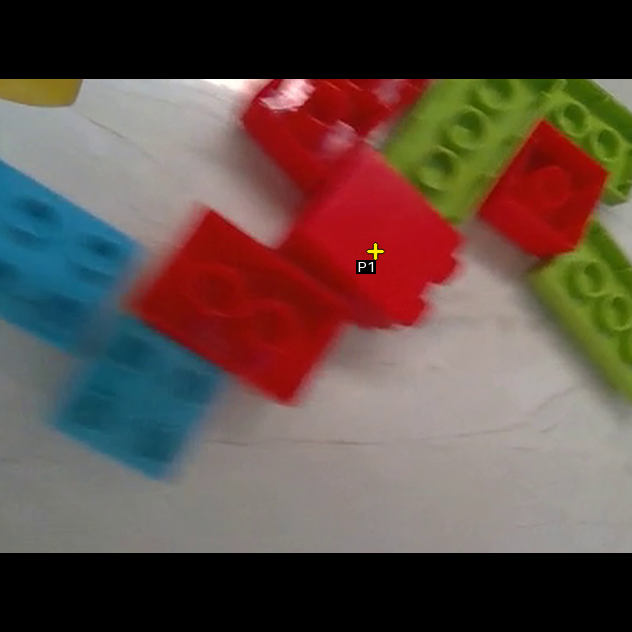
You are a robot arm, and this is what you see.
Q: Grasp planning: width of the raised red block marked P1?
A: approximately 39 mm
